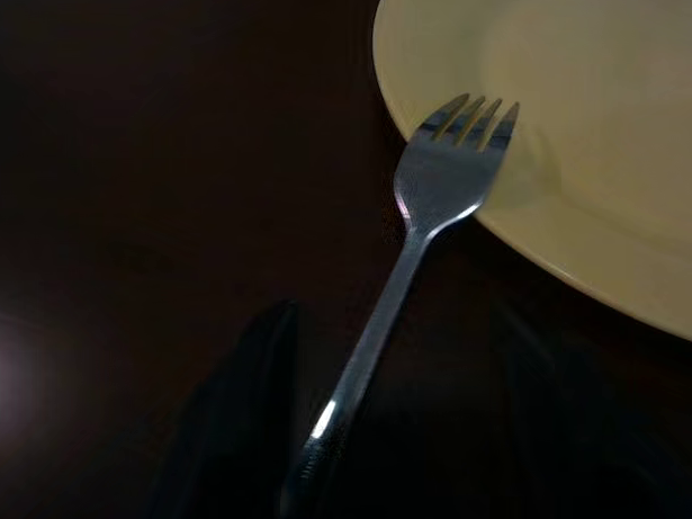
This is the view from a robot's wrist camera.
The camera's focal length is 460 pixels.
How long would a straight line from the surface at (336, 429) to the surface at (413, 257) be (cm)? No need to be exact. Answer in JSON.
=> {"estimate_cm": 4}
How long would a straight line from the surface at (275, 346) to the fork located at (418, 240) be (cm)? No need to be exact. Answer in JSON.
=> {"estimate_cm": 4}
How long would a straight line from the surface at (294, 509) to the surface at (362, 128) be (cm)? No need to be exact. Answer in JSON.
=> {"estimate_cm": 10}
How long would a straight line from the surface at (548, 394) to the surface at (282, 175) be (cm)? No need to be exact. Answer in JSON.
=> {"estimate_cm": 9}
Guess how far the fork located at (418, 240) is from the lens. (Unit: cm) No need to be exact. Answer in JSON.
=> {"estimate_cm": 11}
